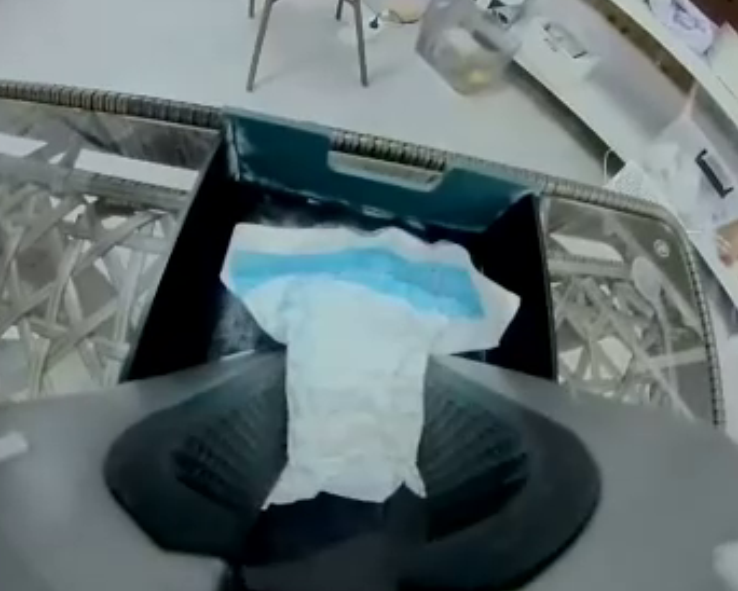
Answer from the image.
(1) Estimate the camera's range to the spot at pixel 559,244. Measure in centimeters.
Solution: 21.4cm
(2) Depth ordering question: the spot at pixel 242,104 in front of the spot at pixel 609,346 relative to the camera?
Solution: no
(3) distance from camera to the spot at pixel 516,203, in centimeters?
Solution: 21.0cm
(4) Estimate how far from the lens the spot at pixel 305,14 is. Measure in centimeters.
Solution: 101.0cm
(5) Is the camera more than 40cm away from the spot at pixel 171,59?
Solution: yes
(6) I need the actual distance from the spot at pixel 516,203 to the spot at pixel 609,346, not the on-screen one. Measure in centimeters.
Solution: 11.9cm
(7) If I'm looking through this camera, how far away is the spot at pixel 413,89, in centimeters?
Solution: 104.1cm
